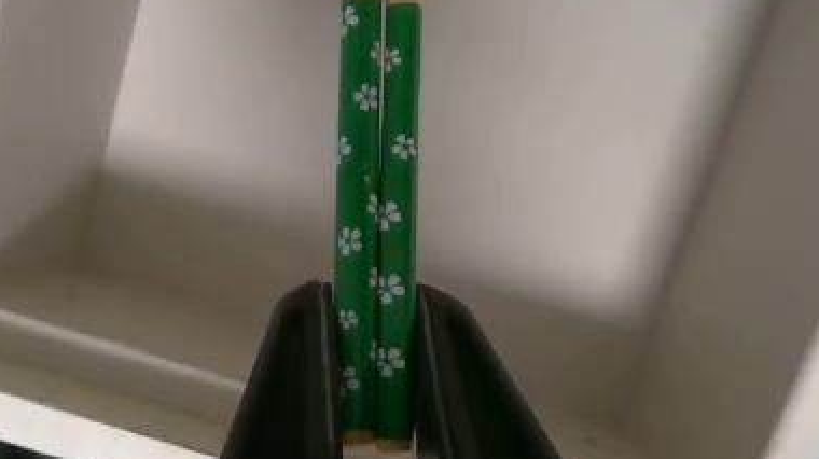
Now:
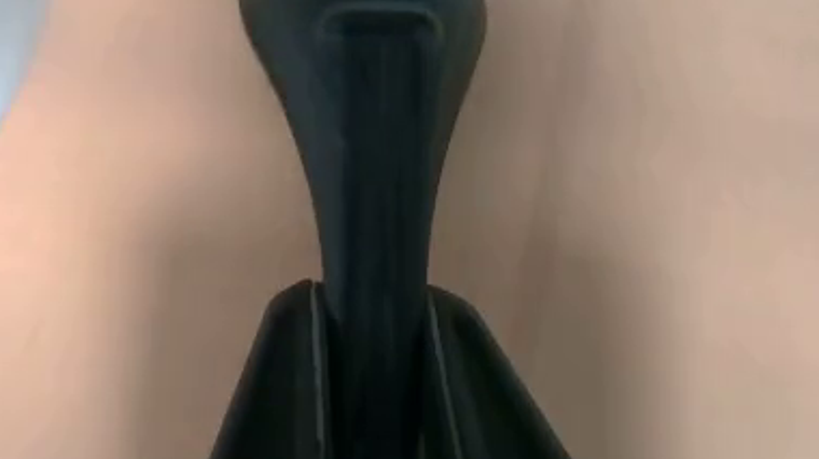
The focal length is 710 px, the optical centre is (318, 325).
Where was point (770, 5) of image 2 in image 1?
out of view
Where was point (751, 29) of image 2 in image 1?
out of view
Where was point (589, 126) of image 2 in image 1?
out of view
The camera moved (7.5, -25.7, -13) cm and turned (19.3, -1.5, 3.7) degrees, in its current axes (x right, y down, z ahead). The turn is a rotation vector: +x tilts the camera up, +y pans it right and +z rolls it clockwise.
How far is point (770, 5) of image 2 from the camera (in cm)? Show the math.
In image 1: out of view, so can't triangulate
Depth by eye ≈ 17.5 cm
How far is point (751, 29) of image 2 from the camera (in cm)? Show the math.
In image 1: out of view, so can't triangulate
Depth by eye ≈ 17.4 cm
